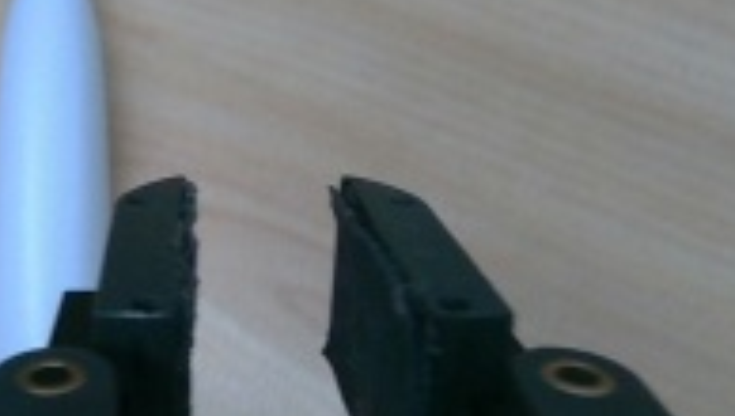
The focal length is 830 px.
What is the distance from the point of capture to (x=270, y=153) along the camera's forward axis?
183 mm

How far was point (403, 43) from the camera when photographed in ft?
0.66

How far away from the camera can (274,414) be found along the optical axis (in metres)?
0.16

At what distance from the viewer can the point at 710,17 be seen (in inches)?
8.46

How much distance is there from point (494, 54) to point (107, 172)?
9.5 cm

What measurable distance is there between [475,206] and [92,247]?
8.1 centimetres

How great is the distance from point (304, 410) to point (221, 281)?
0.101ft

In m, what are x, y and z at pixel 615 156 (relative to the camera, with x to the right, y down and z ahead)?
(0.052, -0.011, 0.192)

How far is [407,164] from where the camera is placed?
18.6cm

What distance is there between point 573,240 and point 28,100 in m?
0.12

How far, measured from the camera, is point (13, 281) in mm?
147

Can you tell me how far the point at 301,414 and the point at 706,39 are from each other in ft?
0.43

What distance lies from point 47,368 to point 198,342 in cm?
9.3

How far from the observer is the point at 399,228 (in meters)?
0.09

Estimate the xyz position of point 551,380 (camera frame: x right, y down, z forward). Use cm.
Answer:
(1.5, 1.5, 7.4)

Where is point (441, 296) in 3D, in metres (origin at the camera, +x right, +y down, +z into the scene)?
(0.006, 0.008, 0.079)

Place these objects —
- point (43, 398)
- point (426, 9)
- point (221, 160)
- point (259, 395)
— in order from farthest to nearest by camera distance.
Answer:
point (426, 9)
point (221, 160)
point (259, 395)
point (43, 398)

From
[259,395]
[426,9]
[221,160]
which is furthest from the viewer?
[426,9]

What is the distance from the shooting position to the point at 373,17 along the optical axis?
205mm

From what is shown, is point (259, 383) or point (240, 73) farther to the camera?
point (240, 73)

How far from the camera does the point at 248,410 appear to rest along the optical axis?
15.5 cm

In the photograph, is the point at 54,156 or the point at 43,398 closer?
the point at 43,398

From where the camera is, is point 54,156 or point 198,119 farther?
point 198,119
